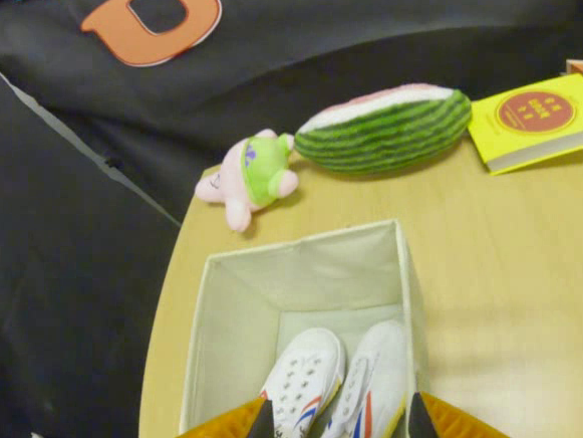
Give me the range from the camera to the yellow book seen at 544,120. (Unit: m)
Around 0.364 m.
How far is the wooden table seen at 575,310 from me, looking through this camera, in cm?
Its depth is about 24.0 cm.
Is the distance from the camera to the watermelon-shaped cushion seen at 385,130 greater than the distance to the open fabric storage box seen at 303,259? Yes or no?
yes
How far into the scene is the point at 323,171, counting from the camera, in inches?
It's about 24.7 in away.
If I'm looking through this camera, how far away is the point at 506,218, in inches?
Looks like 14.6 in.
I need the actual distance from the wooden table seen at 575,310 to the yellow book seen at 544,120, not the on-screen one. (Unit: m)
That's roughly 0.333 m.
